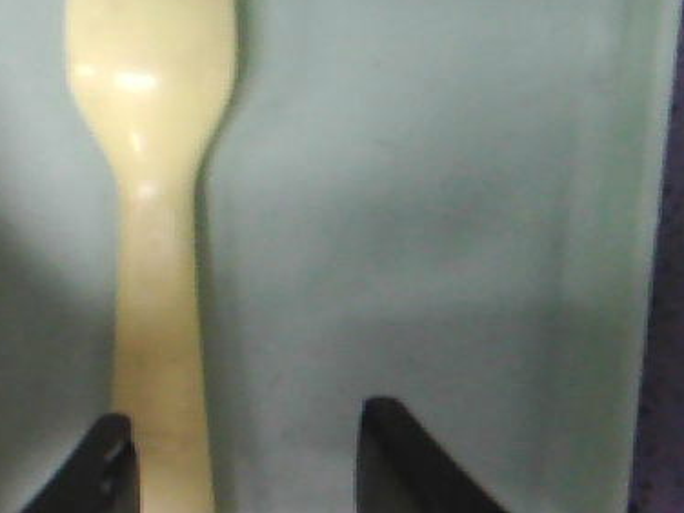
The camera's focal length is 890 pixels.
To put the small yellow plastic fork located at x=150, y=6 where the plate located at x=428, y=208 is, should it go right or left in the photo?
Right.
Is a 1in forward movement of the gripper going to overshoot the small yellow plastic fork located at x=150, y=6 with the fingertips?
No.
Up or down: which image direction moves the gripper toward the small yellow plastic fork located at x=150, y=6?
Up.
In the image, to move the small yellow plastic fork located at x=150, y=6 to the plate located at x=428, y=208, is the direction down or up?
Down.
